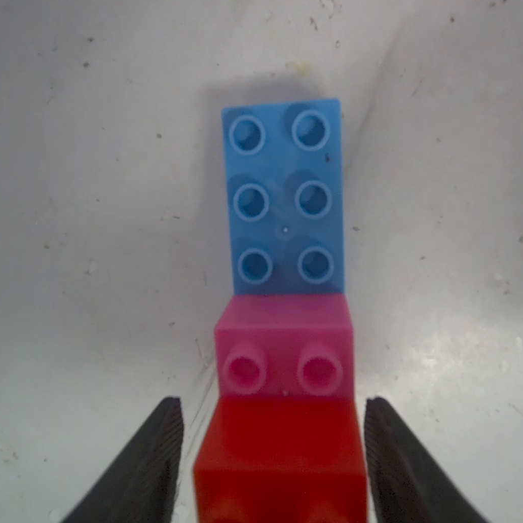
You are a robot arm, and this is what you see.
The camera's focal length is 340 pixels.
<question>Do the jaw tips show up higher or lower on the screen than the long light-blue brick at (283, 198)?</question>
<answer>lower</answer>
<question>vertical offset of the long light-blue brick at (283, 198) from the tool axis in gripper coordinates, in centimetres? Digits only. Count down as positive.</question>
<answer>-5.3</answer>
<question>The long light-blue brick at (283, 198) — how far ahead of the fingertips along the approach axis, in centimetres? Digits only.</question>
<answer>2.2</answer>
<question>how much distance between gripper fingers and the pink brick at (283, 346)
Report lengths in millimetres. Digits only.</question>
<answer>31</answer>
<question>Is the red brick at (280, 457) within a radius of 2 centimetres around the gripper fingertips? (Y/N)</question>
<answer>N</answer>
